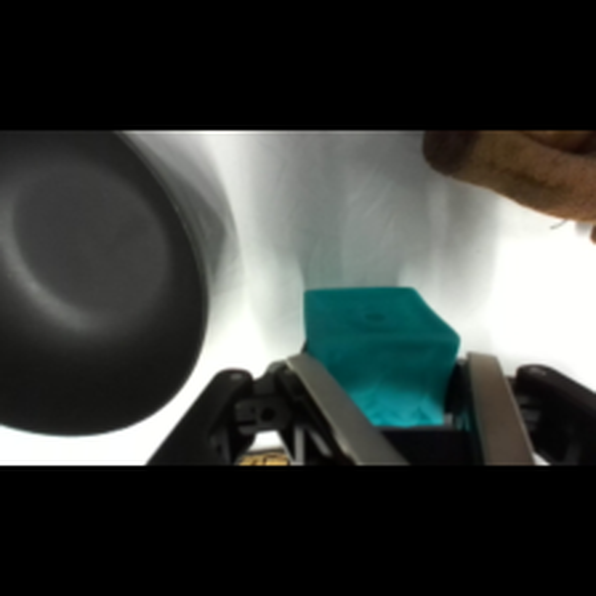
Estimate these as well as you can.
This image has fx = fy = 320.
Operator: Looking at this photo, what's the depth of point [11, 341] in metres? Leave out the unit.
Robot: 0.194
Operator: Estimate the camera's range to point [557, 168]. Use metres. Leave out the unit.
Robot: 0.131
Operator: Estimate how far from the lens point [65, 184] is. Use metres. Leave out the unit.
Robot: 0.177
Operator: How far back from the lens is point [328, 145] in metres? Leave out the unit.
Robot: 0.164
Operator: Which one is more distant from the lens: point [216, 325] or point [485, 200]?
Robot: point [216, 325]
